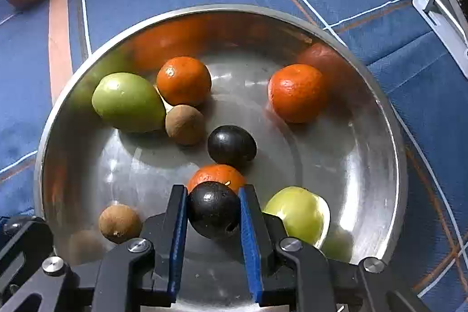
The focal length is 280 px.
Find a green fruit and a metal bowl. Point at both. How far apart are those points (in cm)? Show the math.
Green fruit: at (126, 102), depth: about 16.7 cm
Metal bowl: at (347, 157), depth: about 16.4 cm
Offset across the image: about 14.6 cm
Depth offset = 16.7 - 16.4 = 0.3 cm
Total distance = sqrt(offset across the image^2 + depth offset^2) = sqrt(14.6^2 + 0.3^2) = 14.6 cm
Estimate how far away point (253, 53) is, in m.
0.200
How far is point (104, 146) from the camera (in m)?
0.191
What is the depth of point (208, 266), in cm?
15.3
